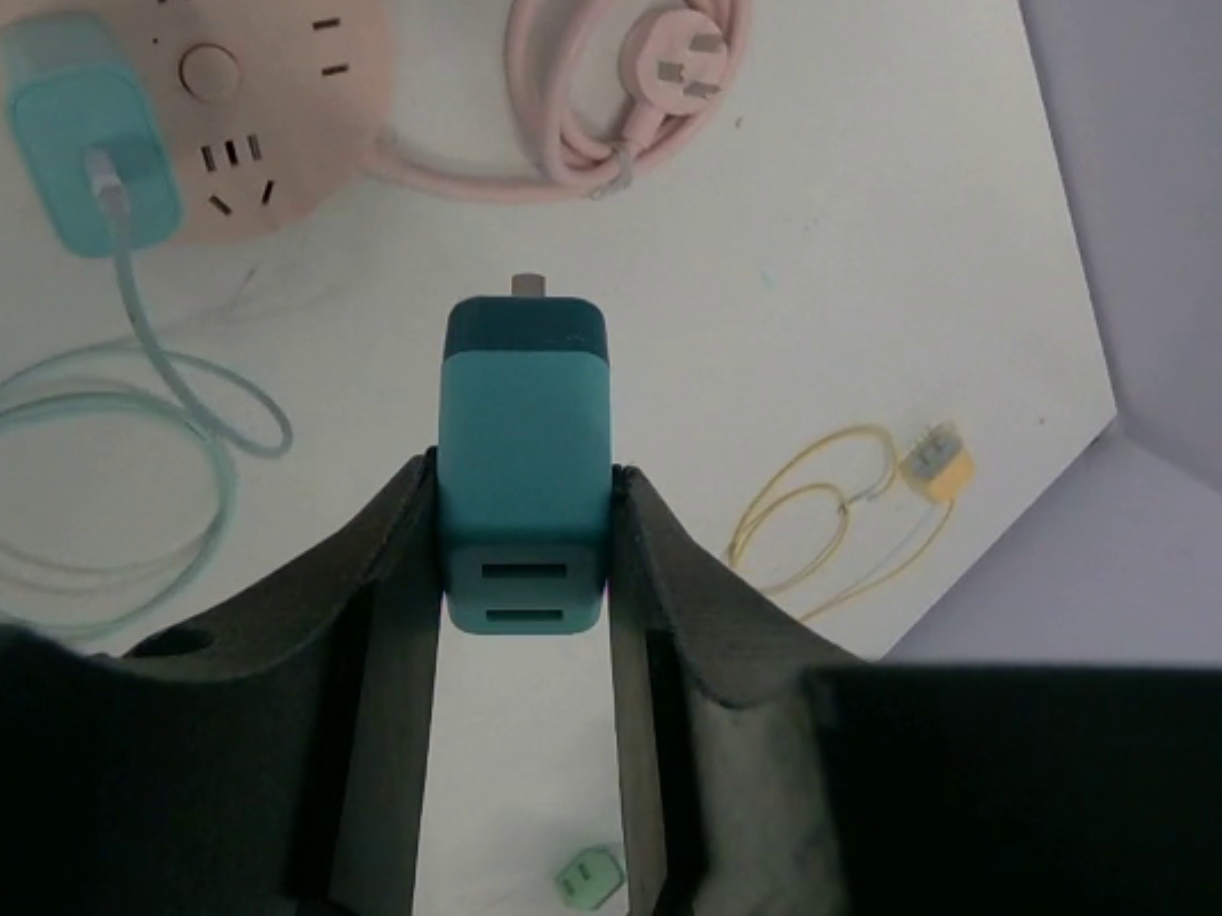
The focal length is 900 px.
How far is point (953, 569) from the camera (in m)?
0.81
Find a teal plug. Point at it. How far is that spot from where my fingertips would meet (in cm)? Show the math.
Where the fingertips would meet: at (534, 480), depth ≈ 14.9 cm
Teal plug: at (78, 99), depth ≈ 18.1 cm
Ahead = object depth − fingertip depth = 18.1 − 14.9 = 3.2 cm
Right of the fingertips ≈ -9.5 cm
Down from the fingertips ≈ -7.4 cm
Distance = √(ahead² + right² + down²) = √(3.2² + (-9.5)² + (-7.4)²) = 12.5 cm
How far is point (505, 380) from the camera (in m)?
0.14
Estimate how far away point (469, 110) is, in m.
0.31
